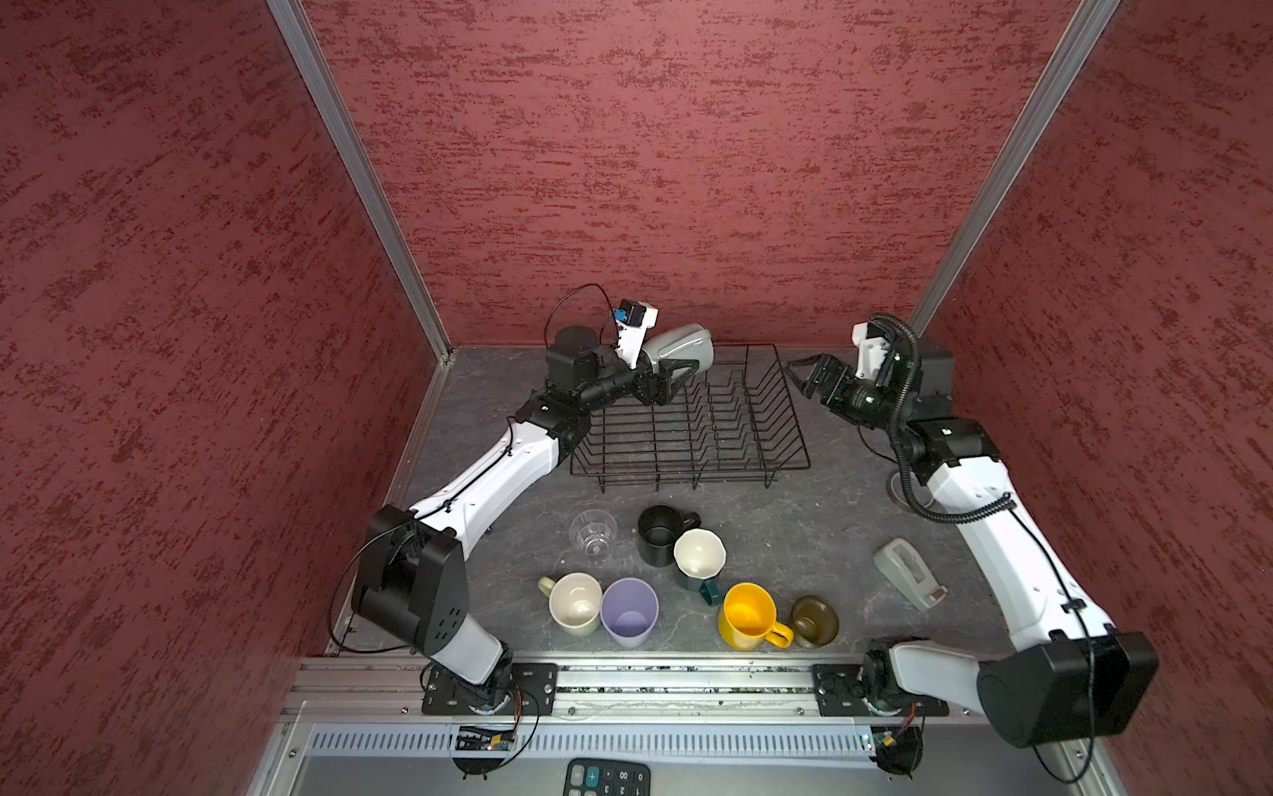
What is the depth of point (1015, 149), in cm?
86.6
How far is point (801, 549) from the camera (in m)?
0.91
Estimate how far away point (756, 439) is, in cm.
104.6
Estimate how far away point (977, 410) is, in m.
0.99
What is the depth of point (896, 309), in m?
1.19
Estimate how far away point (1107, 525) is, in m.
0.71
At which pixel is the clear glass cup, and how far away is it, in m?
(593, 534), 0.915 m
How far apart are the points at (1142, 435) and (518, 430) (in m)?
0.85
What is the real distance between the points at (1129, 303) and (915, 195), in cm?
41.2
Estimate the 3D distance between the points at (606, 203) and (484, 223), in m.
0.26
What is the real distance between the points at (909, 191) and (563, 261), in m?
0.73
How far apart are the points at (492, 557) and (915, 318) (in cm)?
109.9
